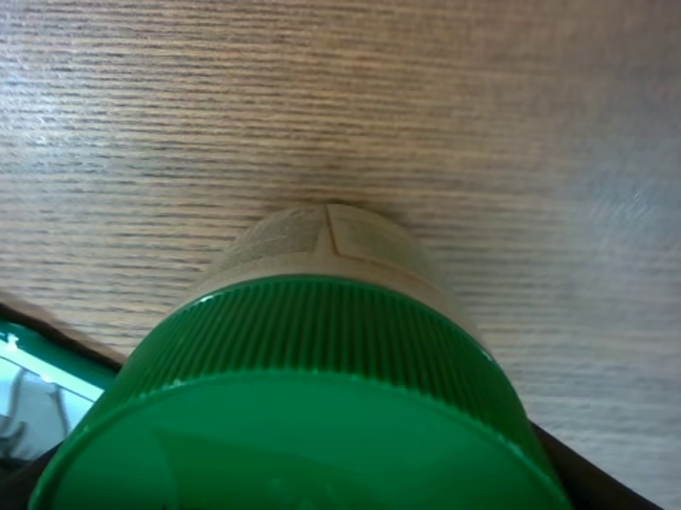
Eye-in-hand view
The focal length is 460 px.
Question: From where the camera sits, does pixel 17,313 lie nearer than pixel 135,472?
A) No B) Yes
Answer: A

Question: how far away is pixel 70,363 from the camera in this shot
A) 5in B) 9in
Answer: A

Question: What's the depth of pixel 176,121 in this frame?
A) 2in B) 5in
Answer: B

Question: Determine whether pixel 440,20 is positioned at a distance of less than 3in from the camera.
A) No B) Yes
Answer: A

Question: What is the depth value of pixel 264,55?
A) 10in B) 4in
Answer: B

